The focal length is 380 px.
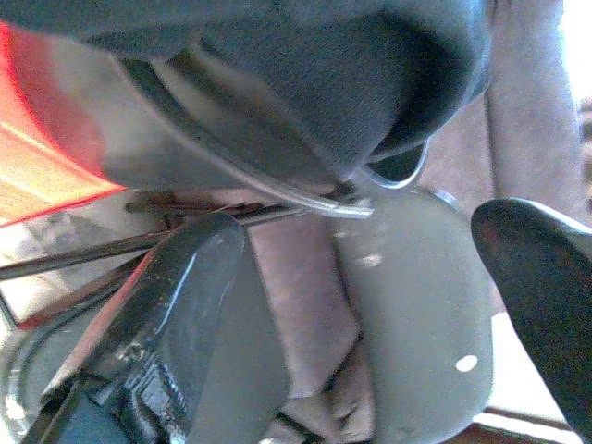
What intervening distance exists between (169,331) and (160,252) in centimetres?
1.8

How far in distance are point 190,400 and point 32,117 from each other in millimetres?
328

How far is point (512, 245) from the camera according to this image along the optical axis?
8.8 cm

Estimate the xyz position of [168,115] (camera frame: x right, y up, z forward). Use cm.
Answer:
(-4.9, 3.9, 14.4)

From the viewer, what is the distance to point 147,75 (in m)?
0.12

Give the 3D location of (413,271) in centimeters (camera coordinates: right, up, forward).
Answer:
(15.5, -7.2, 49.9)

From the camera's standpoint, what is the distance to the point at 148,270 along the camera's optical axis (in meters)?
0.07

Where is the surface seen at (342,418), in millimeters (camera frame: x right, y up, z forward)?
(88, -386, 720)

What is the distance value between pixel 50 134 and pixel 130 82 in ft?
0.74

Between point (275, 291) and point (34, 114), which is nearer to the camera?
point (34, 114)

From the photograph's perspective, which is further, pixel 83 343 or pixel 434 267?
pixel 434 267

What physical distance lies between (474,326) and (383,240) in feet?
0.60

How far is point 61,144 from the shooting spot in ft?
1.00

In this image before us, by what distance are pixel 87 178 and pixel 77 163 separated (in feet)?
0.09

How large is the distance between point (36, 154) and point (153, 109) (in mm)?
265

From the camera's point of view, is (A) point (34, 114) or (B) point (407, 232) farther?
(B) point (407, 232)

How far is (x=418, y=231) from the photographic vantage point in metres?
0.48

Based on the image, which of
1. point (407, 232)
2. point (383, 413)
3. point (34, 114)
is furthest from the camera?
point (383, 413)

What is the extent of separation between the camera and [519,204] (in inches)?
3.60

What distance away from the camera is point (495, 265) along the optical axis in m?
0.10

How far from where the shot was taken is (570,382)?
0.07 metres

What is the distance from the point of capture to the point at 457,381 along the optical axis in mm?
550

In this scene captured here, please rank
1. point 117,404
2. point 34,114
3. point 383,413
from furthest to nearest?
point 383,413, point 34,114, point 117,404
